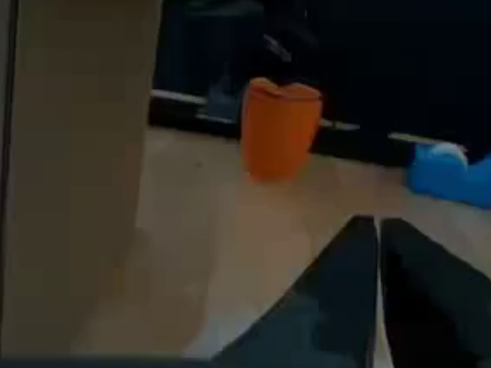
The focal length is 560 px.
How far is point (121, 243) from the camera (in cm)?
38.9
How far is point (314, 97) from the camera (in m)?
0.606
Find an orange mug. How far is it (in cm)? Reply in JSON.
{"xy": [281, 110], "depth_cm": 58.6}
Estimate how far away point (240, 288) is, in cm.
38.8
